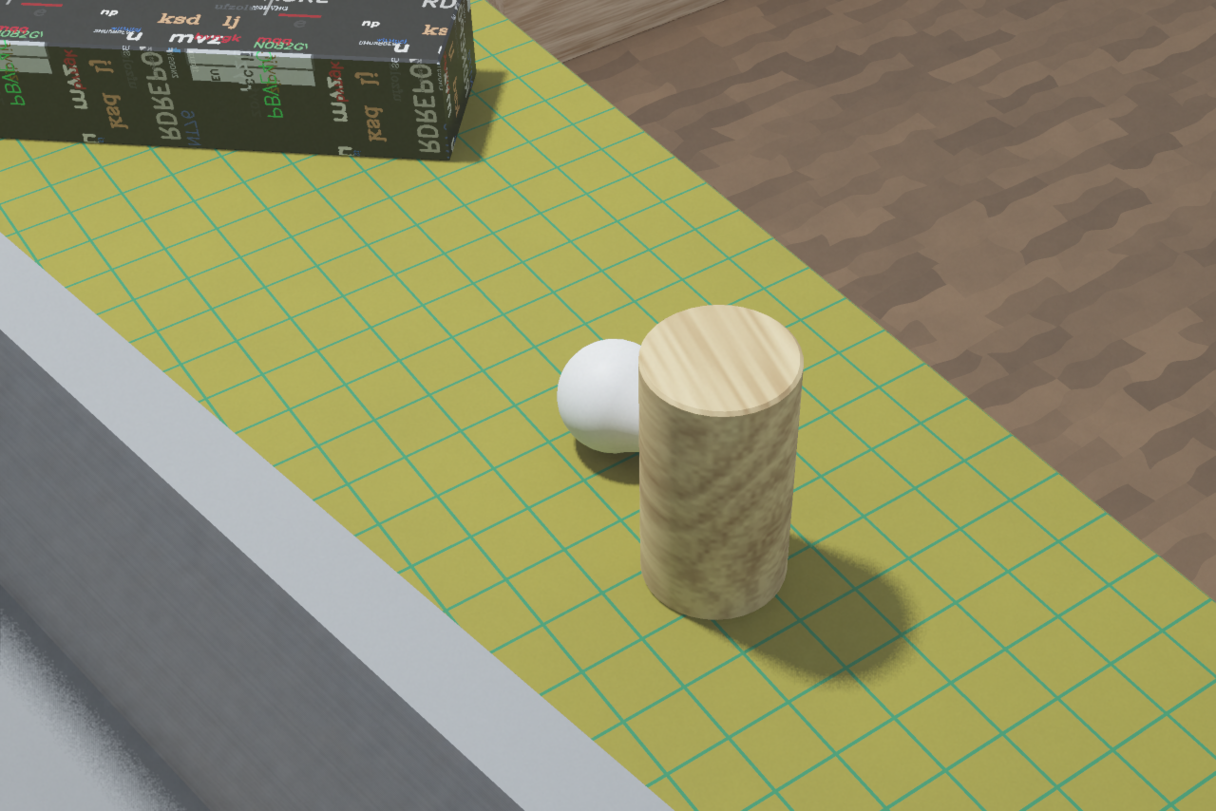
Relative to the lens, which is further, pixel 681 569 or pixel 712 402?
pixel 681 569

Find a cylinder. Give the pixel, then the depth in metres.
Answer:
(717,459), 0.339 metres

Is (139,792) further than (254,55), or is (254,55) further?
(254,55)

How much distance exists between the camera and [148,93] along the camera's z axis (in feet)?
1.635

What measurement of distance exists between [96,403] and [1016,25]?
6.536ft

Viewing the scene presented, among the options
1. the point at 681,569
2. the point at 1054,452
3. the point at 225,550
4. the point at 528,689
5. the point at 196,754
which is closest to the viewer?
the point at 528,689

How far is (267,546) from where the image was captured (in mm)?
235

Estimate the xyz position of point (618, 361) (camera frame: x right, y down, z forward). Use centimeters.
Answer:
(0.3, -1.0, 39.8)

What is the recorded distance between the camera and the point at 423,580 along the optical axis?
1.267ft

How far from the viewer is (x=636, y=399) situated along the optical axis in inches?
15.56

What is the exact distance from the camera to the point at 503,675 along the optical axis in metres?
0.218

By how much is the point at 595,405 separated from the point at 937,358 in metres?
1.308

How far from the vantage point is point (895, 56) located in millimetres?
2054

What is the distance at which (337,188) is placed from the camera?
495 millimetres

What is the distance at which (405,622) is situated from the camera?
0.738ft

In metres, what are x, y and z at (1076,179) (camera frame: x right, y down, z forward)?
(0.522, -0.252, 1.868)

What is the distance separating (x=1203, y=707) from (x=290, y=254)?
0.268 meters

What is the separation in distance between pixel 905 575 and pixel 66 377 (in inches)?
7.91
